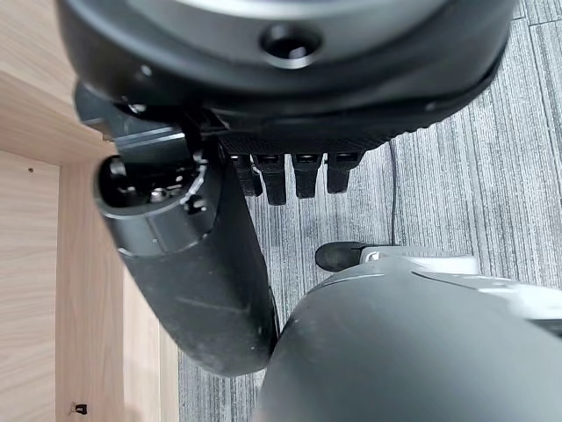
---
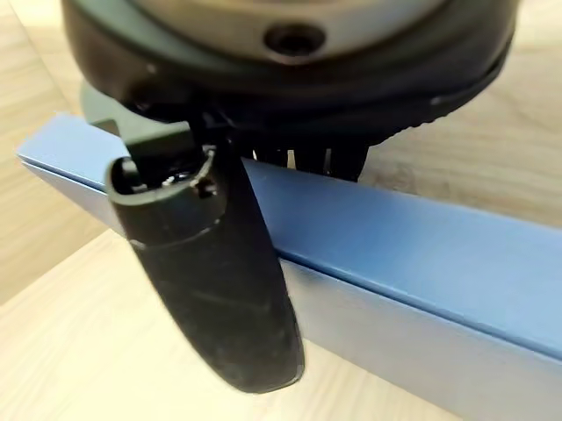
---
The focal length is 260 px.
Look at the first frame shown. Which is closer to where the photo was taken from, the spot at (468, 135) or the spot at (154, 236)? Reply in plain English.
Looks like the spot at (154, 236).
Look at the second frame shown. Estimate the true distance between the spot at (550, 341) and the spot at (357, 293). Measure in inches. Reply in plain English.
Roughly 1.8in.
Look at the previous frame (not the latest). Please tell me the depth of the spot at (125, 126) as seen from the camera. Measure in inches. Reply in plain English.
I'd say 2.4in.
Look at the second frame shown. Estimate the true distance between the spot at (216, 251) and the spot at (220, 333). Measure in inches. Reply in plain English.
Best guess: 1.1in.
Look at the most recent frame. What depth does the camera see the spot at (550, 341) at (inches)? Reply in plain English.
The camera is 2.4in from the spot at (550, 341).
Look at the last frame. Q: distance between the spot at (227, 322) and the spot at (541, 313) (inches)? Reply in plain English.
About 3.1in.
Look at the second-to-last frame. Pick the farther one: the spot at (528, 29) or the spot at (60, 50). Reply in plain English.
The spot at (528, 29), it's more distant.
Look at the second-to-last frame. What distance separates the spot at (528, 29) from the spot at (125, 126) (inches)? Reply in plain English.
Just about 31.0in.
